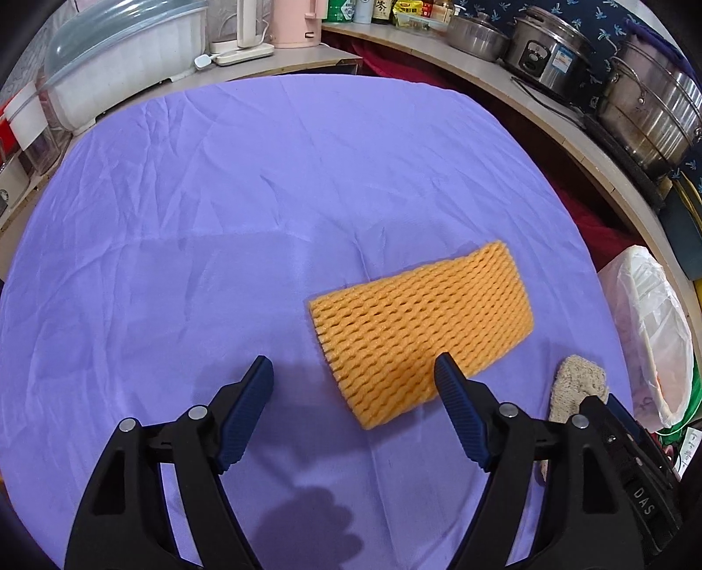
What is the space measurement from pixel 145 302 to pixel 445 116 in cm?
36.6

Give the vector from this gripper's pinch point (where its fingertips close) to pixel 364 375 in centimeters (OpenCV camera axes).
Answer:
(0.6, 0.7, -1.1)

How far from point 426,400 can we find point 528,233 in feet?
0.581

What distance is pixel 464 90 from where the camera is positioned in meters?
0.411

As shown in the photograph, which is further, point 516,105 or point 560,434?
point 516,105

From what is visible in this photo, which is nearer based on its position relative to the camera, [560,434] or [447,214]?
[560,434]

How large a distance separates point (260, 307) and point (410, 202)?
0.129 metres

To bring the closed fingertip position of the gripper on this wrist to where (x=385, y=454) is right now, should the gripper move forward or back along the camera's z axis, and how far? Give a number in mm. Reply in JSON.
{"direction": "back", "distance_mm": 20}

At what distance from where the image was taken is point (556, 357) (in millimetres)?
148

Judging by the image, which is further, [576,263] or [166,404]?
[576,263]

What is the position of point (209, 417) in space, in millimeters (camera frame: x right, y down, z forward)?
(-44, 41, 68)

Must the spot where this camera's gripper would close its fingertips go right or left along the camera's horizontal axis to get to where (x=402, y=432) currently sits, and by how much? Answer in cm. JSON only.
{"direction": "right", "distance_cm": 2.5}

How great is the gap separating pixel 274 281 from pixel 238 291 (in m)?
0.021

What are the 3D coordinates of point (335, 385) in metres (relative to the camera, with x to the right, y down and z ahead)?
(-0.008, 0.049, 0.123)

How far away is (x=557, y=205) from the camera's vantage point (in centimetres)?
23.8

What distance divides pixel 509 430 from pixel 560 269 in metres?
0.197

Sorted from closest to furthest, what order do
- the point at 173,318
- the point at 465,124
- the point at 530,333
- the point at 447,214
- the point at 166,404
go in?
the point at 166,404, the point at 173,318, the point at 530,333, the point at 447,214, the point at 465,124

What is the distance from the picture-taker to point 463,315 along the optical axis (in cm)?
13.7

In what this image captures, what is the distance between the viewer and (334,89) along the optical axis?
10.90 inches

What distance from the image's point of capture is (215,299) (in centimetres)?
13.5

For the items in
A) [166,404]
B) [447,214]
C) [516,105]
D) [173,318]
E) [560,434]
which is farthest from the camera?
[516,105]

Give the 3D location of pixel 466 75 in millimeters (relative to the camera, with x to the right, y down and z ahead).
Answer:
(213, -391, 359)

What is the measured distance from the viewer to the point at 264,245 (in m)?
0.156

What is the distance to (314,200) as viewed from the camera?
179 millimetres

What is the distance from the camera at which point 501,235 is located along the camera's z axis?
0.191 metres

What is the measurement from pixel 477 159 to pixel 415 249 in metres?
0.159

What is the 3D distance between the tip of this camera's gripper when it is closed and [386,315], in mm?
26
